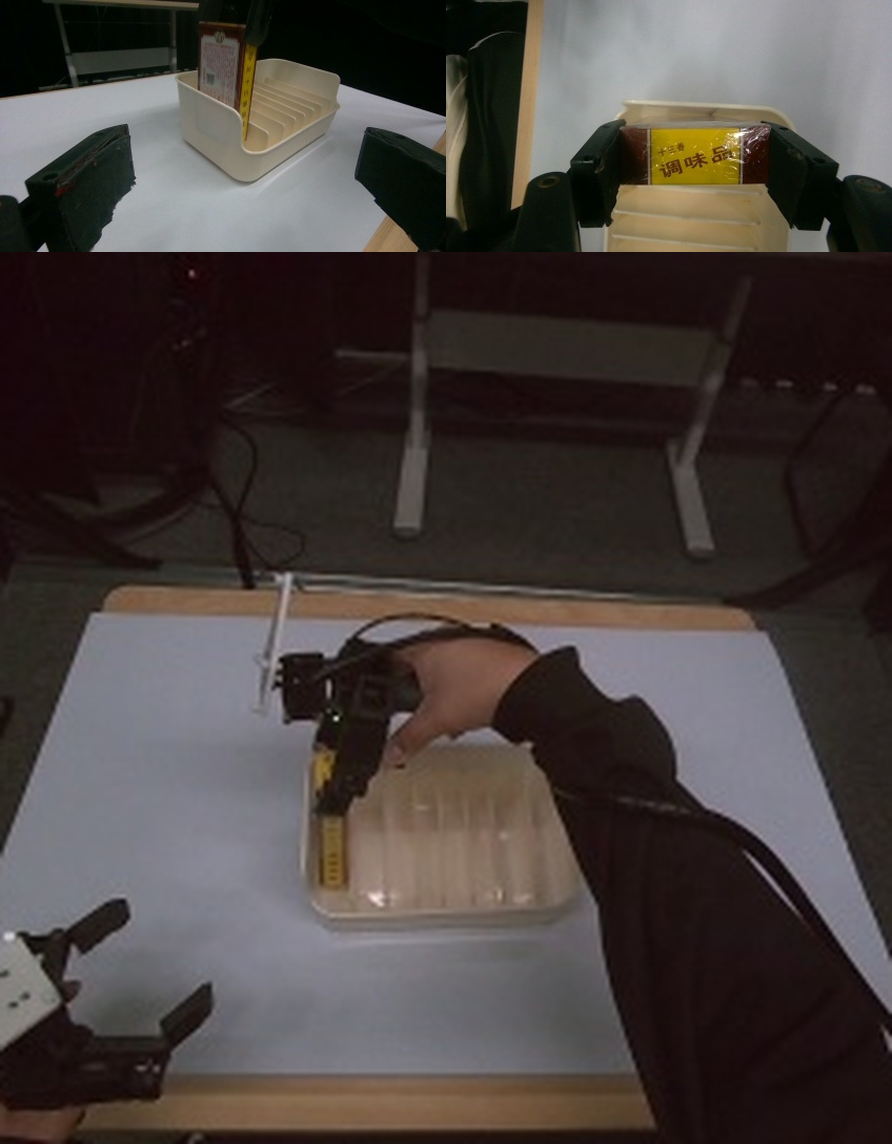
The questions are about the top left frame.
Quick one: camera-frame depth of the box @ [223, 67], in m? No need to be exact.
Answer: ~0.23 metres
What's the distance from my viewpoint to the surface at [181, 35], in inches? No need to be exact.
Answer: ~88 inches
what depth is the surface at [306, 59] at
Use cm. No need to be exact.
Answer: ~84 centimetres
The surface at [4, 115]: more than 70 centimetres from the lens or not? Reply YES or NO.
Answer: NO
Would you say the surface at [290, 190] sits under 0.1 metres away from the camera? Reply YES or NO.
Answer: NO
